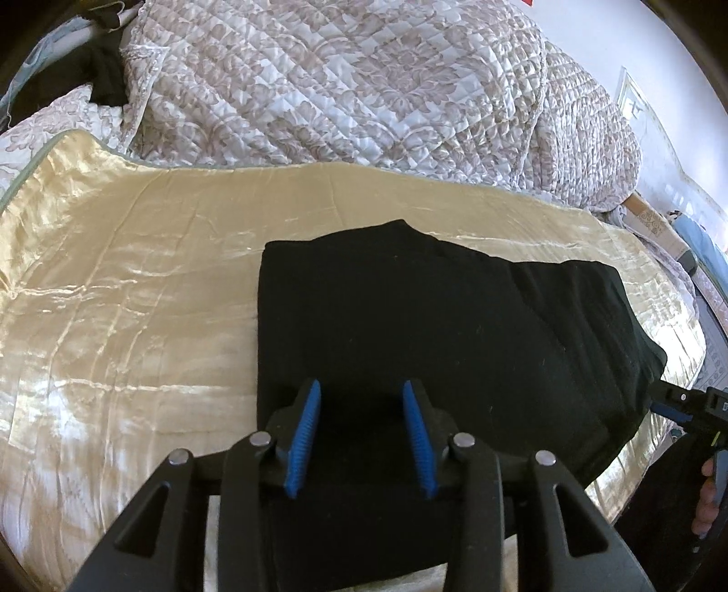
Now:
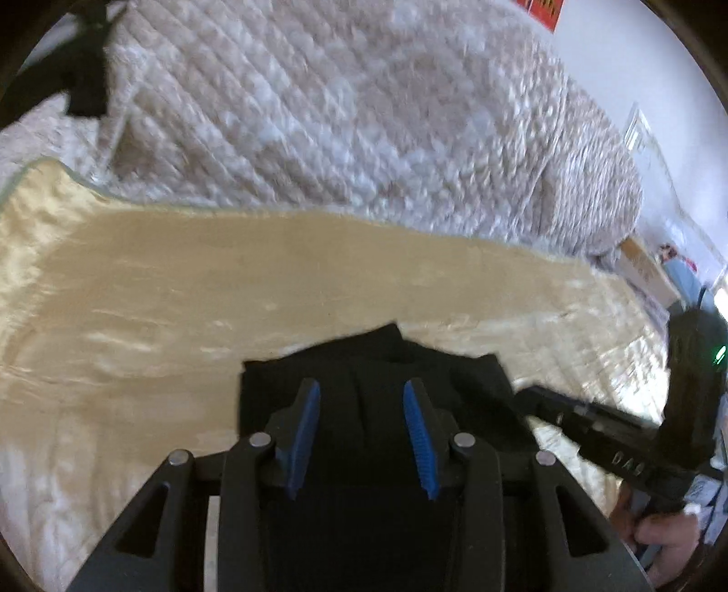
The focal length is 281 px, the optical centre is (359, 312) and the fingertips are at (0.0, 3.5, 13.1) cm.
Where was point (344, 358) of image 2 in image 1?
[359, 253]
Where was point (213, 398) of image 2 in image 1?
[234, 284]
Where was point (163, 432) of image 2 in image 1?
[181, 317]
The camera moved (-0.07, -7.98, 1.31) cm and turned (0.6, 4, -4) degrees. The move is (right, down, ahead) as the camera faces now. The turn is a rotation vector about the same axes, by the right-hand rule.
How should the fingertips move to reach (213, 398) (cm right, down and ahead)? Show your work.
In image 1: (234, 284)
Lens distortion: too large to triangulate
Depth by eye ≈ 15.2 cm
Right of the camera ≈ -9.1 cm
Down from the camera ≈ 5.3 cm
From the fingertips = (right, down, depth) − fingertips = (-9.1, 5.3, 15.2) − (0.0, 3.5, 13.1) = (-9.1, 1.8, 2.1) cm
Between the fingers? no
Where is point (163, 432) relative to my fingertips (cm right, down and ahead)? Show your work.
In image 1: (181, 317)
Lens distortion: too large to triangulate
Depth by eye ≈ 12.5 cm
Right of the camera ≈ -11.6 cm
Down from the camera ≈ 7.1 cm
From the fingertips = (right, down, depth) − fingertips = (-11.6, 7.1, 12.5) − (0.0, 3.5, 13.1) = (-11.6, 3.6, -0.6) cm
Between the fingers? no
